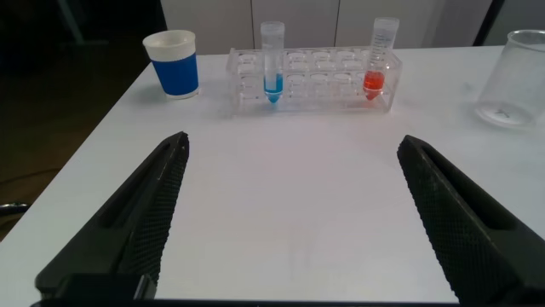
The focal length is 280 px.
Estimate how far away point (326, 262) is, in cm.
23.8
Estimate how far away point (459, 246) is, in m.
0.08
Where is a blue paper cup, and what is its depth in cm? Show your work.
Location: (173, 76)
Edges: (168, 31), (173, 98)
Apparent size = √((173 − 168)² + (98 − 31)²) = 67 px
Actual size ≈ 10.8 cm
Depth = focal length × actual size / apparent size = 280 × 10.8 / 67 = 45.1 cm
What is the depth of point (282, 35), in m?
0.36
